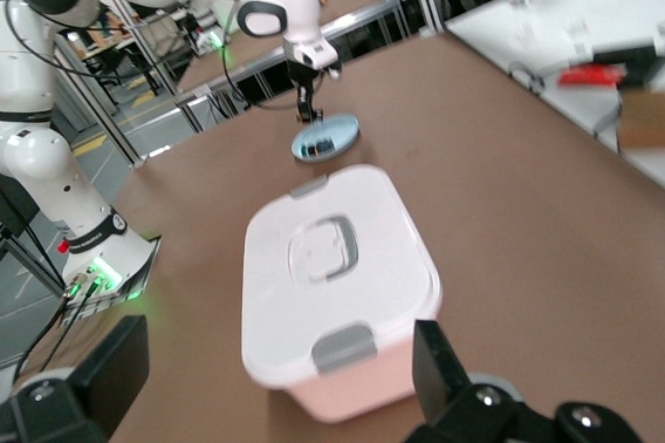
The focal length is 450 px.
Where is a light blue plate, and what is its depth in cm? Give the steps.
Pixel: (338, 129)
Edges: (293, 155), (357, 123)
Span in pixels = sqrt((357 - 293)^2 + (155 - 123)^2) = 72 px
True span ≈ 18.0 cm
Depth = focal length * true span / span in pixels = 450 * 18.0 / 72 = 112.5 cm
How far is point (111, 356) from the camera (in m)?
0.123
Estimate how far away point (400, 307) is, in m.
0.472
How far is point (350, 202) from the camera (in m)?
0.654
